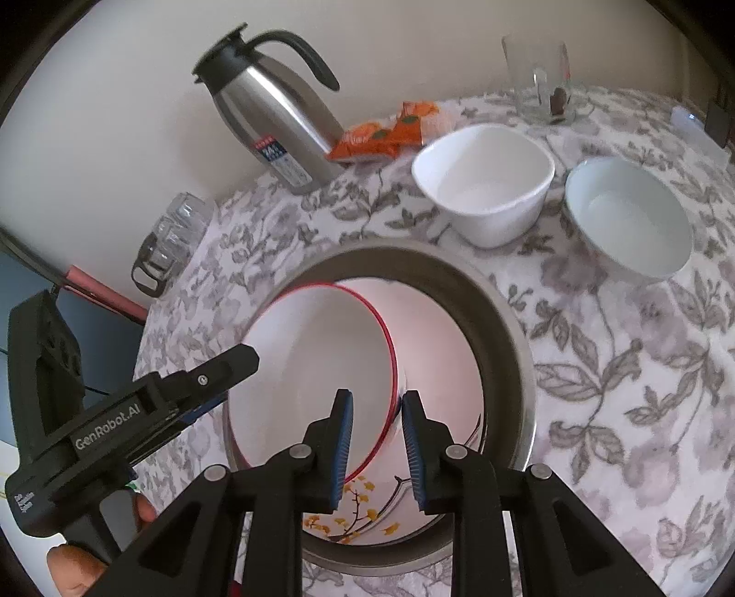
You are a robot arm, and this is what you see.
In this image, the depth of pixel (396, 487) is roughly 6.2 inches.
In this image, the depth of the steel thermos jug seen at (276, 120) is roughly 10.6 inches.
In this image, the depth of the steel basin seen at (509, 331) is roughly 5.5 inches.
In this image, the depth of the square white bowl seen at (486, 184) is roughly 9.7 inches.
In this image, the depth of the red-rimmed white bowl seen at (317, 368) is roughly 6.8 inches.
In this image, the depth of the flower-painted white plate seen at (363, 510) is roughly 6.1 inches.
